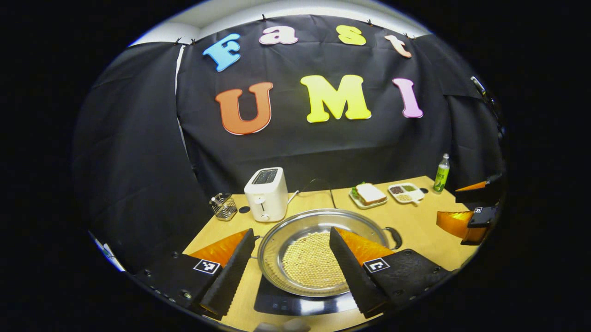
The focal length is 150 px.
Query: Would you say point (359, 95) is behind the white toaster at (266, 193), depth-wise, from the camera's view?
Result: yes
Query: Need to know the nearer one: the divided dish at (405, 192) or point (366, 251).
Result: point (366, 251)
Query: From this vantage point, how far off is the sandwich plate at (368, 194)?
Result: 52.7 centimeters
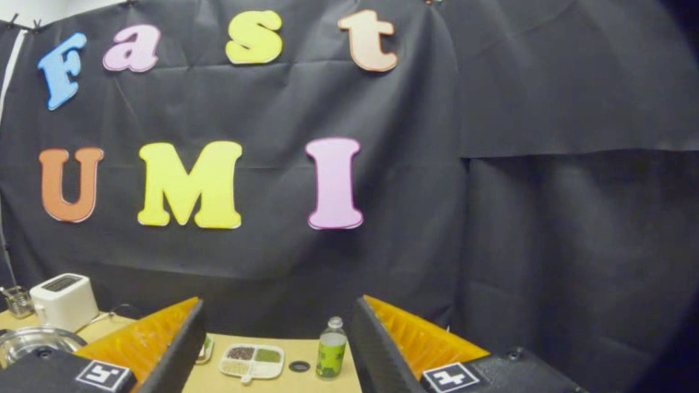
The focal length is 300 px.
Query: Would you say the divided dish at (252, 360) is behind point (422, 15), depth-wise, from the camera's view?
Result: no
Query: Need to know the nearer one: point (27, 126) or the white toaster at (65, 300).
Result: the white toaster at (65, 300)
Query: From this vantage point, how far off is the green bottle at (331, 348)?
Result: 57.7 centimeters
